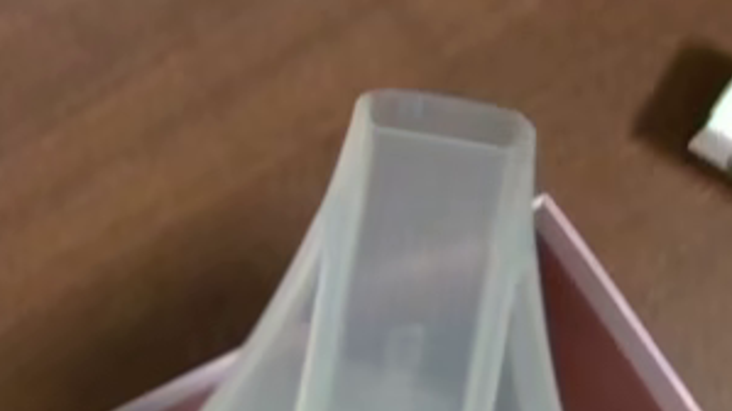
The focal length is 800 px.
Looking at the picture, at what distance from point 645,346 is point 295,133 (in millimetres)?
172

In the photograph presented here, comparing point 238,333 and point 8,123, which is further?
point 8,123

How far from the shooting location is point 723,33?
355 millimetres

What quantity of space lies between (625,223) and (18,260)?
0.230 meters

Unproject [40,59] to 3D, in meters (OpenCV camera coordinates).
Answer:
(-0.134, -0.059, 0.330)

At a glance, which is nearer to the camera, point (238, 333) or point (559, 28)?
point (238, 333)

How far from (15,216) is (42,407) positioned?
7.5 centimetres

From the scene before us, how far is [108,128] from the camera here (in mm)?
314

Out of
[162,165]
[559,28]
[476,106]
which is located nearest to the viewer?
[162,165]

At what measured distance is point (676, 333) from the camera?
293mm

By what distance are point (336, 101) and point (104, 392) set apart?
146mm

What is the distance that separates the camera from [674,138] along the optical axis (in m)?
0.330

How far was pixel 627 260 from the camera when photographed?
306mm

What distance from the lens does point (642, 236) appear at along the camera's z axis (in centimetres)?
31.1

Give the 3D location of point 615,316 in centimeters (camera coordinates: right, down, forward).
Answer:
(6.1, 2.8, 19.5)

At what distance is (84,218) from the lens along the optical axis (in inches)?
11.63

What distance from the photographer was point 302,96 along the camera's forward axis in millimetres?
329

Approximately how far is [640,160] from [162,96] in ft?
0.633

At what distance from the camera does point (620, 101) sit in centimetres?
33.8

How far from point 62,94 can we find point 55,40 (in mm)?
29

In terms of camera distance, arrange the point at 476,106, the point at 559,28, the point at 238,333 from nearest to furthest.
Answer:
1. the point at 238,333
2. the point at 476,106
3. the point at 559,28

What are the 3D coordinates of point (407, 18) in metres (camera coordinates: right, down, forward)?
(0.017, -0.079, 0.353)

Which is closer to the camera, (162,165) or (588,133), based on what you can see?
(162,165)
